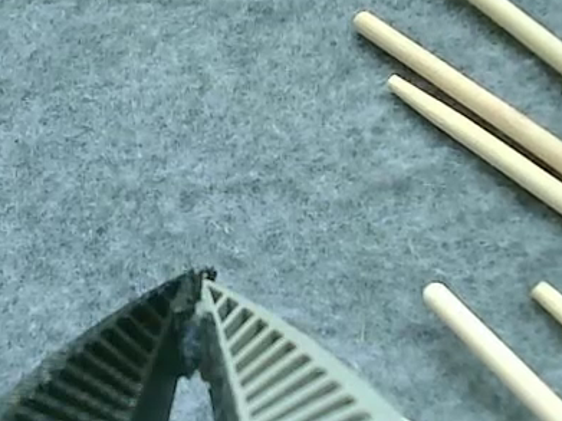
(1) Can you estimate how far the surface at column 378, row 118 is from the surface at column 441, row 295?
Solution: 4.8 cm.
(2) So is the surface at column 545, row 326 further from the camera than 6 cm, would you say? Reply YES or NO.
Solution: YES.
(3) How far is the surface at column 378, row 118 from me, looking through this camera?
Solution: 16.8 cm.
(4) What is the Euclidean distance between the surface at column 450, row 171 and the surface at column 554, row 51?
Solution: 3.7 cm.
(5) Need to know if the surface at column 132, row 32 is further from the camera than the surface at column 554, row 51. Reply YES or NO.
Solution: YES.
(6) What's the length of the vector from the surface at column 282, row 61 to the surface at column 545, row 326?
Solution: 9.2 cm.
